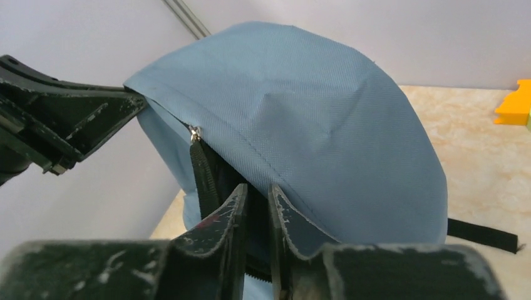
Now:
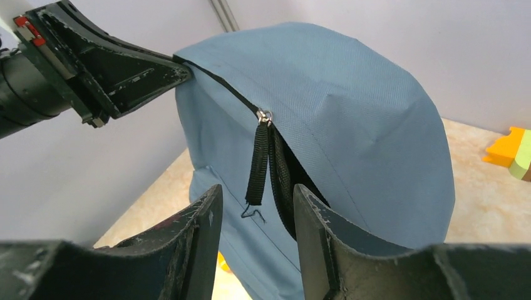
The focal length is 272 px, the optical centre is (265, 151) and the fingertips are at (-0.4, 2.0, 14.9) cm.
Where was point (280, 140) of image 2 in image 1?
[214, 155]
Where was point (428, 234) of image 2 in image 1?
[420, 224]
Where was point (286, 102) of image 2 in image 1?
[218, 113]
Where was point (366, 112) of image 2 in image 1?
[308, 105]
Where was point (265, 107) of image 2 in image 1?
[195, 123]
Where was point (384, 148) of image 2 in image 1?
[342, 139]
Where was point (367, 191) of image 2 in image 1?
[328, 193]
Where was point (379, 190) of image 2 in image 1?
[345, 189]
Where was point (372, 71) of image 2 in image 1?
[314, 56]
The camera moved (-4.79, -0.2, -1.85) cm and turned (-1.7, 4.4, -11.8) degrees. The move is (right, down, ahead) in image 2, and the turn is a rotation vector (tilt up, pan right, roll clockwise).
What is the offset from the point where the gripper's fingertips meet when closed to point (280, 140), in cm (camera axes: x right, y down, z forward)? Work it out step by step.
Match in image 1: (214, 155)
Lens distortion: small
Corrected for the turn = (214, 155) rotated by (1.7, -4.4, 11.8) degrees = (193, 134)
Shift in x = 193 - 280 = -87 px
Pixels from centre = 193 - 265 = -72 px
Depth = (focal length * move right - pixels from centre * move ahead) / shift = (272 * (-4.79) - (-72) * (-1.85)) / (-87) = (-1302.88 - 133.2) / (-87) = -1436.08 / (-87) = 16.5 cm
Right of the camera = (x - centre x) * depth / focal length = (280 - 265) * 16.5 / 272 = 0.9 cm
Down from the camera = (y - centre y) * depth / focal length = (140 - 151) * 16.5 / 272 = -0.7 cm
Offset = (right, down, depth) - fingertips = (0.9, -0.7, 16.5) - (-0.4, 2.0, 14.9) = (1.3, -2.7, 1.6) cm
Between the fingers? no
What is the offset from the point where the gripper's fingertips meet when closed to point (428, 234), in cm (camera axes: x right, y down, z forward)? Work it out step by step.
Match in image 1: (420, 224)
Lens distortion: small
Corrected for the turn = (420, 224) rotated by (1.7, -4.4, 11.8) degrees = (376, 240)
Shift in x = 376 - 428 = -52 px
Pixels from centre = 376 - 265 = 111 px
Depth = (focal length * move right - pixels from centre * move ahead) / shift = (272 * (-4.79) - 111 * (-1.85)) / (-52) = (-1302.88 - (-205.35)) / (-52) = -1097.53 / (-52) = 21.1 cm
Right of the camera ~ 12.8 cm
Down from the camera ~ 6.5 cm
Offset = (right, down, depth) - fingertips = (12.8, 6.5, 21.1) - (-0.4, 2.0, 14.9) = (13.2, 4.5, 6.2) cm
Between the fingers? no
